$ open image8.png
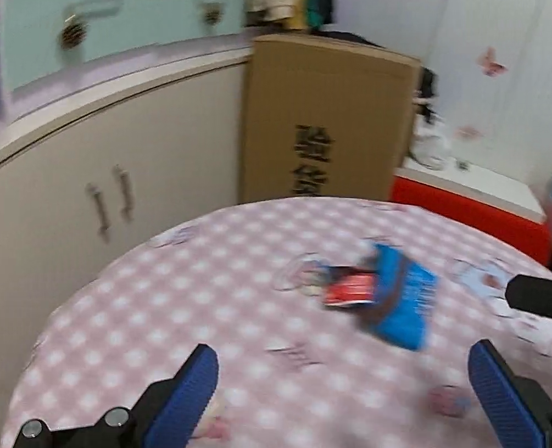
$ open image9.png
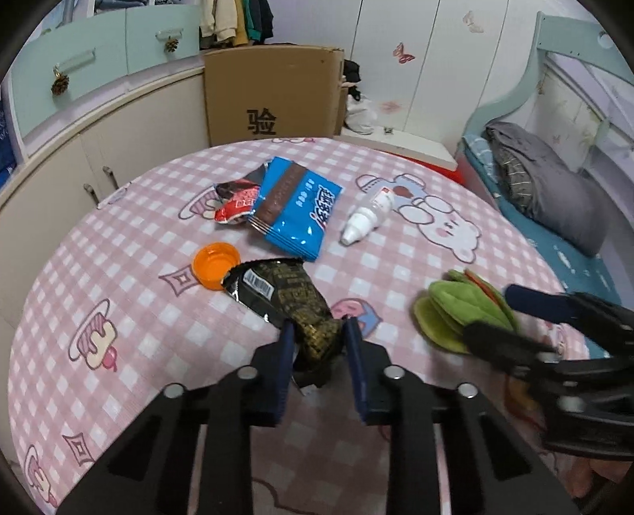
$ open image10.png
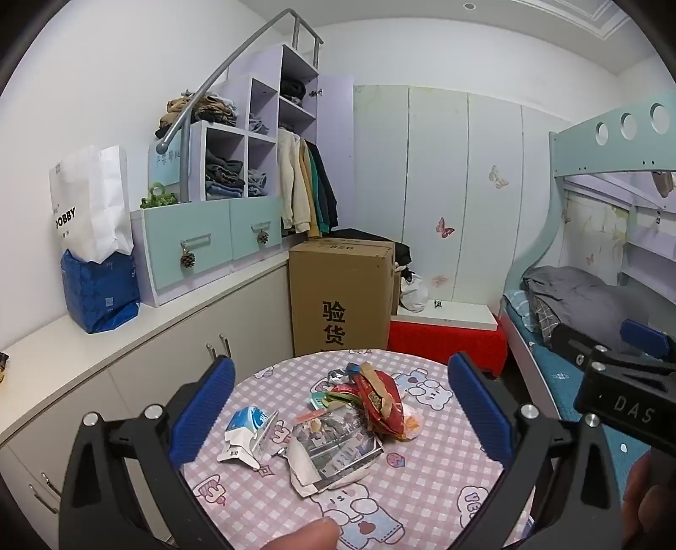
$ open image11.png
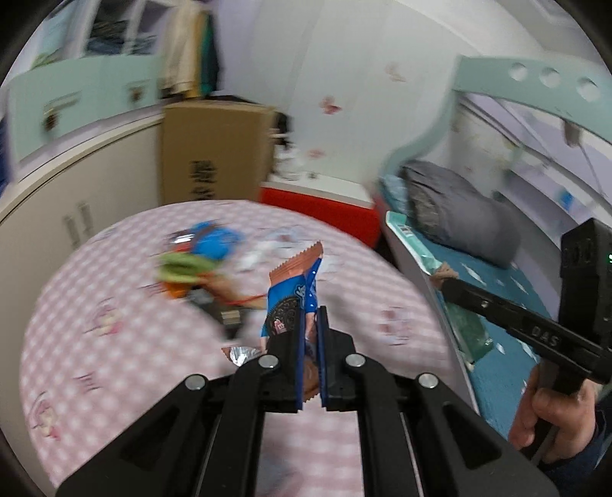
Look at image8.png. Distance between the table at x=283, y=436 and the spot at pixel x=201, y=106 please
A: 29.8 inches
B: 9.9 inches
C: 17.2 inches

A

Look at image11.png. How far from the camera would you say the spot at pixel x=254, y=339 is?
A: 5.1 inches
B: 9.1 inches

B

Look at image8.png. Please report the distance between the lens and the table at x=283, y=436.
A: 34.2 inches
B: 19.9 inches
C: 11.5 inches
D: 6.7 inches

D

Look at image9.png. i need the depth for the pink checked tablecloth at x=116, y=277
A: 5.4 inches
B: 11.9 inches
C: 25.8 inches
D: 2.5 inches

A

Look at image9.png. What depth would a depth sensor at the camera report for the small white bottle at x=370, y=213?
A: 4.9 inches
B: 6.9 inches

B

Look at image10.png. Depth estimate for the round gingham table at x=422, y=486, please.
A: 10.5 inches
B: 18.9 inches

A

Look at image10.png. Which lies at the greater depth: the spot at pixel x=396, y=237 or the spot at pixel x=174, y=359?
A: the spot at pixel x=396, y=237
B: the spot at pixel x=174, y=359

A

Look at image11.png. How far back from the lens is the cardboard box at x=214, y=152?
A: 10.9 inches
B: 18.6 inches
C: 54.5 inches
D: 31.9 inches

D

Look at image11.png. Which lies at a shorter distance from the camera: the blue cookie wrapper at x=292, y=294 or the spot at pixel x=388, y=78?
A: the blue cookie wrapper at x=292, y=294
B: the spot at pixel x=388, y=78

A

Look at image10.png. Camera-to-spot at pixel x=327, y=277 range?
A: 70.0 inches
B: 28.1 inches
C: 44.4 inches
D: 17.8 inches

C

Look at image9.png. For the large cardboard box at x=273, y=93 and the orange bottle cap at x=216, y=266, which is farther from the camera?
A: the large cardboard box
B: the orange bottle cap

A

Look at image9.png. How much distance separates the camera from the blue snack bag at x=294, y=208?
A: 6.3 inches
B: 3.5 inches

A

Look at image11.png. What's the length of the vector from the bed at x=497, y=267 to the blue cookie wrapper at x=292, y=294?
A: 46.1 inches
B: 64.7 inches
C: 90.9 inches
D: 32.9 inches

B

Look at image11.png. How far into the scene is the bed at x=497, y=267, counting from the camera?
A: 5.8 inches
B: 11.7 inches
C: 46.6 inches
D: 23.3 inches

C

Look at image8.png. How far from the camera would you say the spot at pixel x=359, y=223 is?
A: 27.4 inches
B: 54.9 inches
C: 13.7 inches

C

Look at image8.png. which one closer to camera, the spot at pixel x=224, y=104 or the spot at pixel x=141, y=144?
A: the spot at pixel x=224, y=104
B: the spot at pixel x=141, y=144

B

